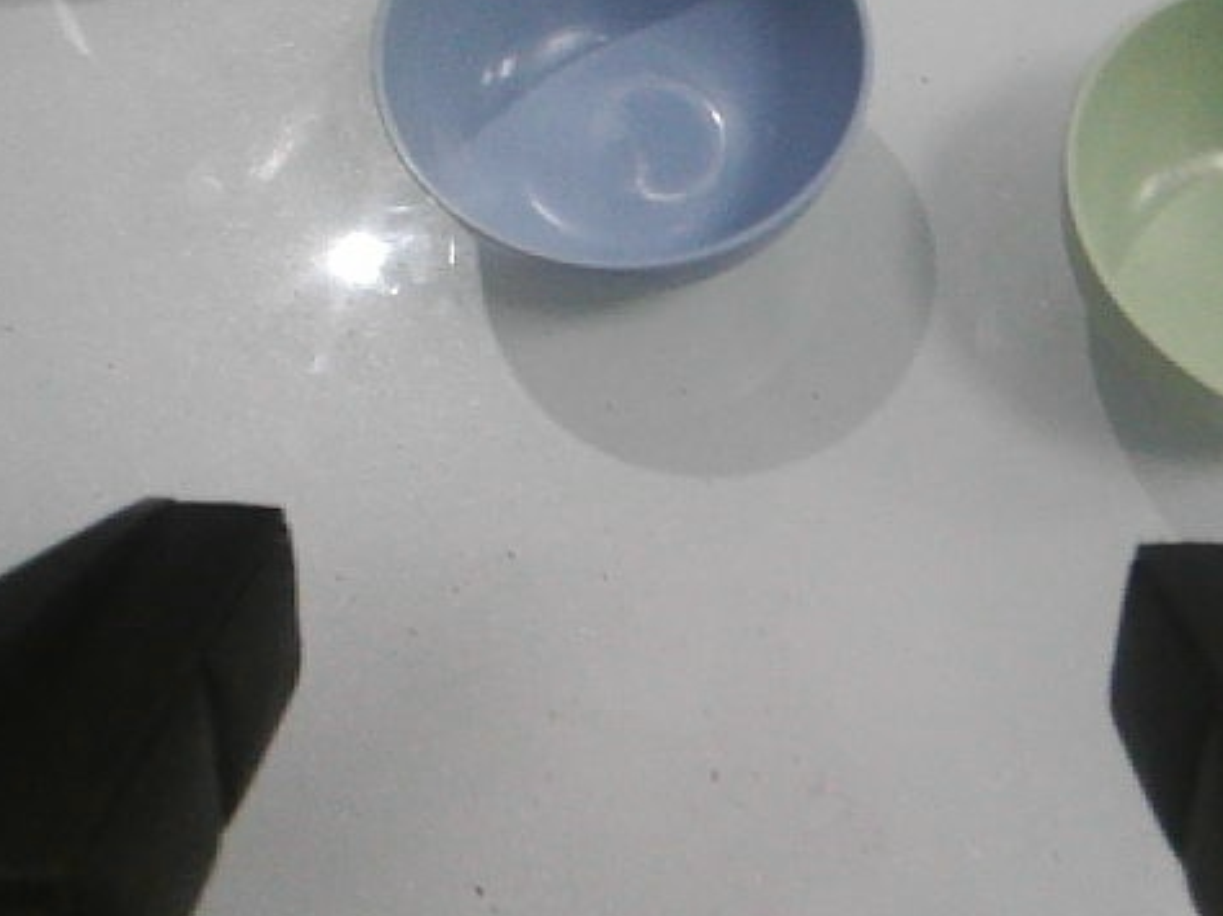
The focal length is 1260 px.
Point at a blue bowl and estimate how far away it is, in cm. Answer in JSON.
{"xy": [620, 50], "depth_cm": 40.4}
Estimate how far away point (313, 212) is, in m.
0.39
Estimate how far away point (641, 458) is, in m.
0.35
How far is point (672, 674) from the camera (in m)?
0.33
